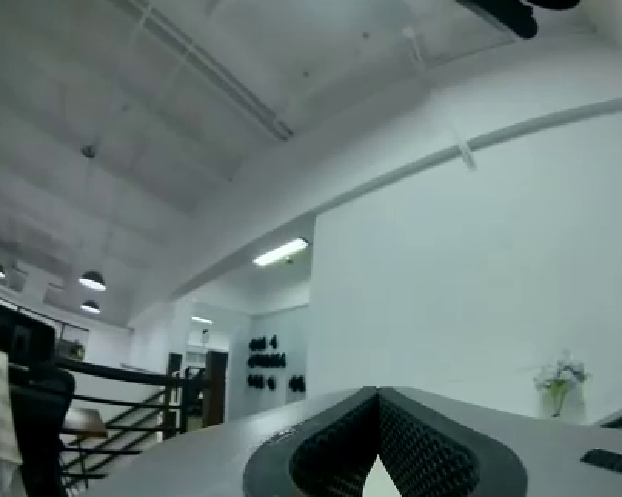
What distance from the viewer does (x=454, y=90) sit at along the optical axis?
1.19 m

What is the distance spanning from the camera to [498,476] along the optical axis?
27mm

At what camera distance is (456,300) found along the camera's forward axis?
2.481 feet

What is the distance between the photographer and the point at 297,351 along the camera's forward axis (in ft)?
11.40

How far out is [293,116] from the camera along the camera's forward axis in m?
2.25

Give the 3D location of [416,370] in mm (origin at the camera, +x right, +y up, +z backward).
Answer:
(387, -467, -749)

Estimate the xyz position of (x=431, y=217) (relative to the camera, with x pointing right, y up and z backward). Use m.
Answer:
(0.559, 0.157, -0.996)

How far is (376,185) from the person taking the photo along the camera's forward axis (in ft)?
4.37

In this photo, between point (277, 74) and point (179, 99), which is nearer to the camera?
point (277, 74)

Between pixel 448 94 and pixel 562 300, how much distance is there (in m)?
1.40

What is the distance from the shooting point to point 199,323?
4084 mm

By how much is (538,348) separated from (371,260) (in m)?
0.82

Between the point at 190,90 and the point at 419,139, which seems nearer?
the point at 419,139

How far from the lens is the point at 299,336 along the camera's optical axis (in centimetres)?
357.8

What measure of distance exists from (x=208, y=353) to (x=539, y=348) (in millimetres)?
2276

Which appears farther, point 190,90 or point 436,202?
point 190,90

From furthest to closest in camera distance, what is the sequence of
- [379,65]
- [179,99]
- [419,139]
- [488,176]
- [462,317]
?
[179,99]
[379,65]
[419,139]
[488,176]
[462,317]

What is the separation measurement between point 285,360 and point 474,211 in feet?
11.62

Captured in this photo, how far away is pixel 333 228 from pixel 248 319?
3.66 meters

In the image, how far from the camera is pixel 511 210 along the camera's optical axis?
73.4 centimetres

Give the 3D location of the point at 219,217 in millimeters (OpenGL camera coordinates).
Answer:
(-1112, 378, -2859)

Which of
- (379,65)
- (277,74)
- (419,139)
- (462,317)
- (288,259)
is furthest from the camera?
(288,259)

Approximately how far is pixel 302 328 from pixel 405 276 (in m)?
2.92
